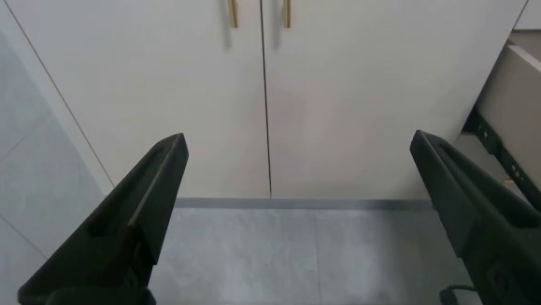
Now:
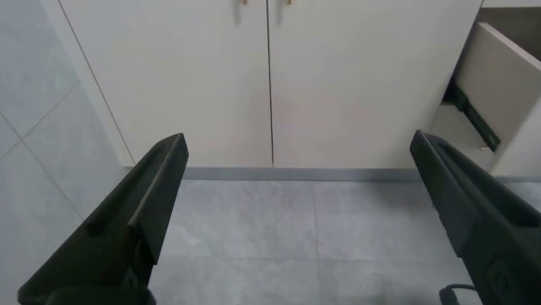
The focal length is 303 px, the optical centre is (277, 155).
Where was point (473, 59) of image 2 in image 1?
[501, 87]
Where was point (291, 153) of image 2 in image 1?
[290, 184]
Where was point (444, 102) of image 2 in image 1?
[465, 131]
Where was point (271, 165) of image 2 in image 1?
[269, 195]
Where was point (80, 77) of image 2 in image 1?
[51, 106]
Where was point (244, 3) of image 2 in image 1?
[234, 26]
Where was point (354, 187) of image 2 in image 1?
[361, 216]
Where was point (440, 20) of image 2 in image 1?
[465, 43]
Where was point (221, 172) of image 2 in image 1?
[215, 200]
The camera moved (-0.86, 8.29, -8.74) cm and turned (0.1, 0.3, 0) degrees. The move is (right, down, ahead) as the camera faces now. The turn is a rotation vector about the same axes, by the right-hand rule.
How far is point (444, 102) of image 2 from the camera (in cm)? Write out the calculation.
Same point in image 1: (465, 131)
Lens distortion: small
With the camera's turn undone = (465, 131) rotated by (-0.1, -0.3, 0) degrees = (463, 132)
Shift in y = 132 - 102 = 30 px
Pixels from centre = 132 - 155 = -23 px
Depth = (focal length × move down - pixels from centre × move ahead) / shift = (303 × 8.29 - (-23) × (-8.74)) / 30 = (2511.87 - 201.02) / 30 = 2310.85 / 30 = 77.0 cm
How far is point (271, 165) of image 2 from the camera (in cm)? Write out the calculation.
Same point in image 1: (269, 195)
Lens distortion: small
With the camera's turn undone = (269, 195) rotated by (-0.1, -0.3, 0) degrees = (267, 196)
Shift in y = 196 - 165 = 31 px
Pixels from centre = 196 - 155 = 41 px
Depth = (focal length × move down - pixels from centre × move ahead) / shift = (303 × 8.29 - 41 × (-8.74)) / 31 = (2511.87 - (-358.34)) / 31 = 2870.21 / 31 = 92.6 cm
